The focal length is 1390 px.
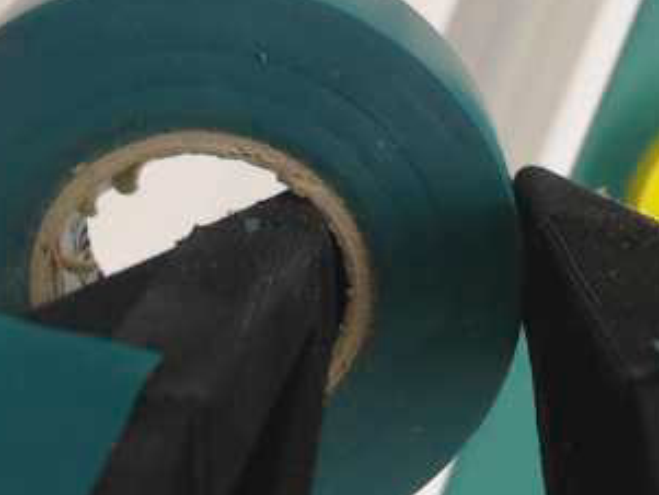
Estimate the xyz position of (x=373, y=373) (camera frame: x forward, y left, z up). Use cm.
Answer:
(15.7, -0.5, -1.4)

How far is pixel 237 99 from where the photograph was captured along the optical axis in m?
0.142

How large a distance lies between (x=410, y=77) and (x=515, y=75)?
0.239 meters

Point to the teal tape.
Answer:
[198,193]

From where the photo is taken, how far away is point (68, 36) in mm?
139

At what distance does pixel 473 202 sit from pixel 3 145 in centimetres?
4.9

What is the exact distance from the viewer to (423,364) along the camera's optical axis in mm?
156

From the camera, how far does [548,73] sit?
36.2 cm

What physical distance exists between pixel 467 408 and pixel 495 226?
0.023m

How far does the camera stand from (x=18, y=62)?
0.460ft

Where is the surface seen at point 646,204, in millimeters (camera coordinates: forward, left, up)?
(368, -85, 11)

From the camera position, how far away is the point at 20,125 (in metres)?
0.144

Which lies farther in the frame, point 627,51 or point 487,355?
point 627,51

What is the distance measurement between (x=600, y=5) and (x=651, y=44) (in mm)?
38

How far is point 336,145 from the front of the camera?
14.4cm

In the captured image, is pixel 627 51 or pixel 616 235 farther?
pixel 627 51

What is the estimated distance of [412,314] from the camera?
154 millimetres
